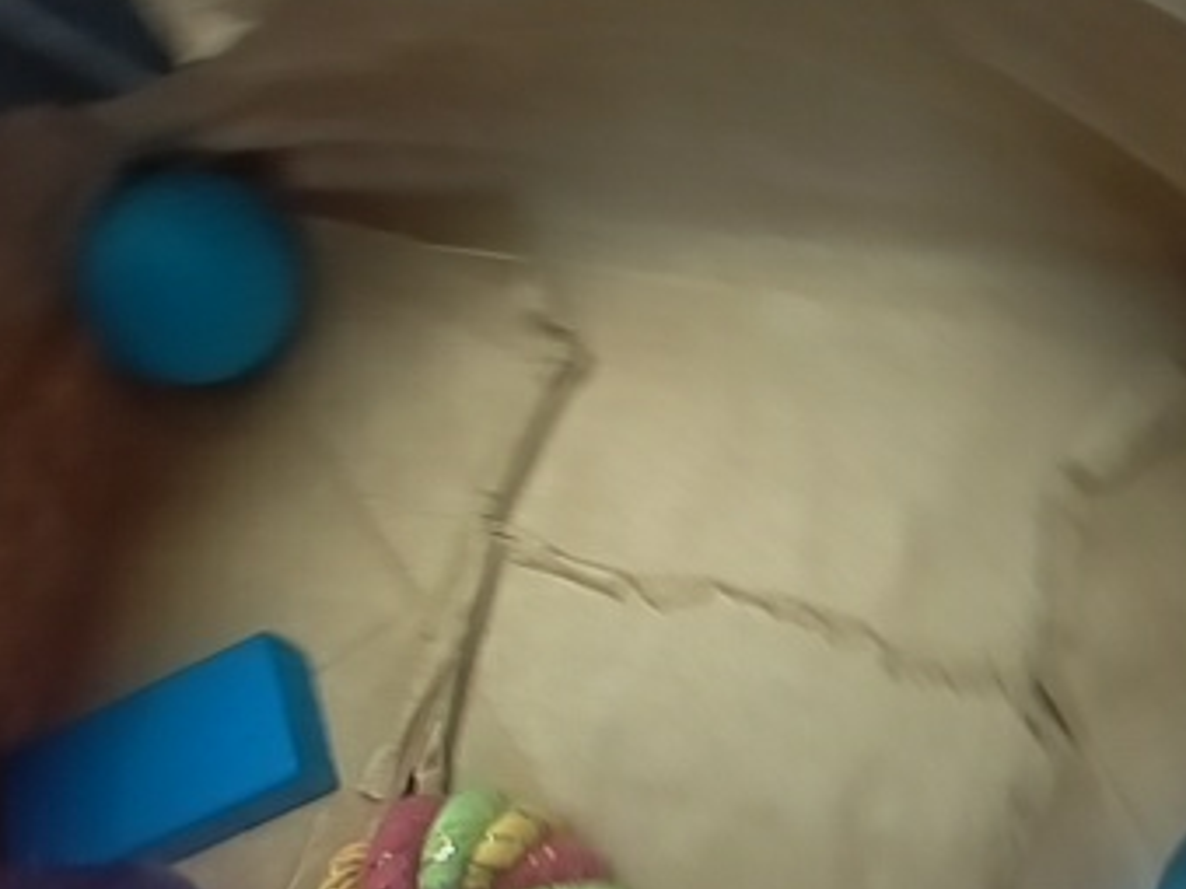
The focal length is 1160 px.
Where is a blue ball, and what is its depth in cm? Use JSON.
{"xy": [190, 264], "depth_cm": 21.1}
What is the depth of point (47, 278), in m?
0.222
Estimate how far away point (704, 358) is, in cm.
22.8
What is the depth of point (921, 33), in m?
0.188
